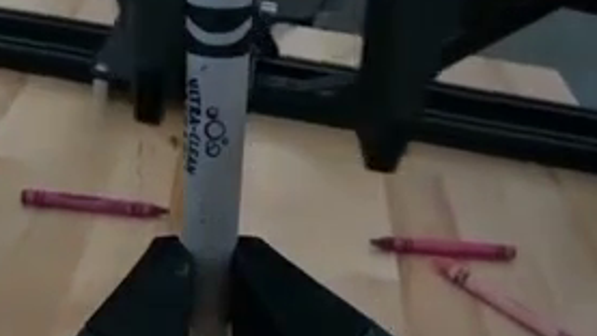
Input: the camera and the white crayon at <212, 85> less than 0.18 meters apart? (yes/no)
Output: Yes.
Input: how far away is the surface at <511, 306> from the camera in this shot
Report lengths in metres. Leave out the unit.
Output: 0.433
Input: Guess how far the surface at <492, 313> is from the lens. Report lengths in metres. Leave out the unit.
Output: 0.432
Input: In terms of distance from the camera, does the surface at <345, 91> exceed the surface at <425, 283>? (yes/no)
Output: Yes.
